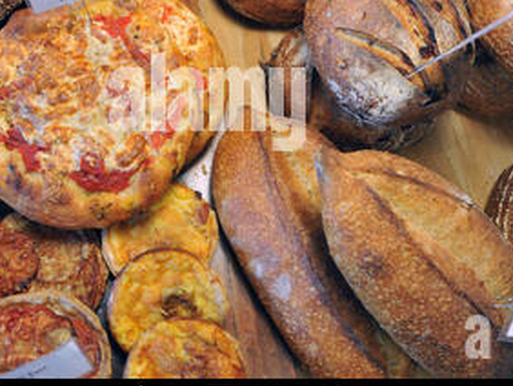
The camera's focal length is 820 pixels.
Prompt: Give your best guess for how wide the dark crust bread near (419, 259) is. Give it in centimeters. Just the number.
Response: 12.8

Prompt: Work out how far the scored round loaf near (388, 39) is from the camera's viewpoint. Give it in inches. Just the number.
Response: 29.9

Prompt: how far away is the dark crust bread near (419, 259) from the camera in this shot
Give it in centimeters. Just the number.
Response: 70.7

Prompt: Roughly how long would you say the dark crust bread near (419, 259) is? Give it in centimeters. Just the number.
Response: 24.5

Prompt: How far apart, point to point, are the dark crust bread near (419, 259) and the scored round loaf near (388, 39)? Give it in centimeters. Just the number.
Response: 20.3

